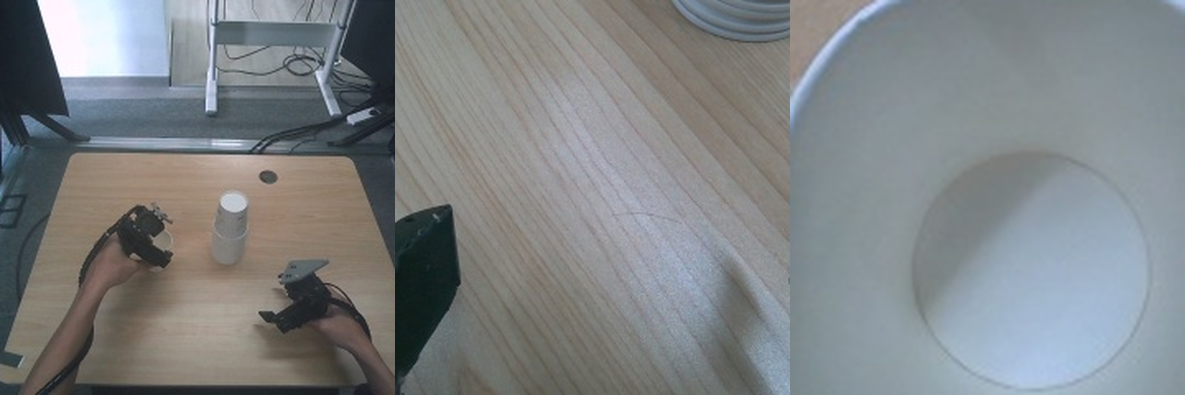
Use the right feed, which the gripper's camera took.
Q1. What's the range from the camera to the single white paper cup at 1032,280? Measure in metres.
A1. 0.134 m, roughly.

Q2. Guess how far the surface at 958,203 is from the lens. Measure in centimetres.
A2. I'd estimate 13.7 cm.

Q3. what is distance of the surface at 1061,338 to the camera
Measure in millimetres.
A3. Approximately 131 mm.

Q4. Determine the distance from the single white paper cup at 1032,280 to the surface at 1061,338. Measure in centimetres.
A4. Just about 1.2 cm.

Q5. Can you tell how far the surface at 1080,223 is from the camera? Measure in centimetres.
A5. 13.4 cm or so.

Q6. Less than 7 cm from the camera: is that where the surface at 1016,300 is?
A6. no

